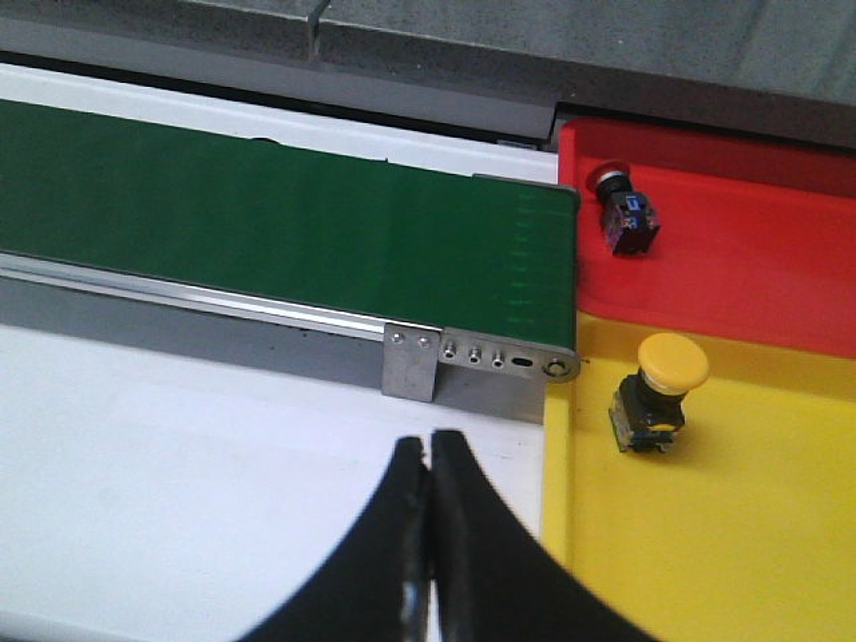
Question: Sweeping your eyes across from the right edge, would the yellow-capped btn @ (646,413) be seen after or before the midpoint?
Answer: Before.

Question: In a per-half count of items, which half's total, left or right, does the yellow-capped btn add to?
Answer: Right.

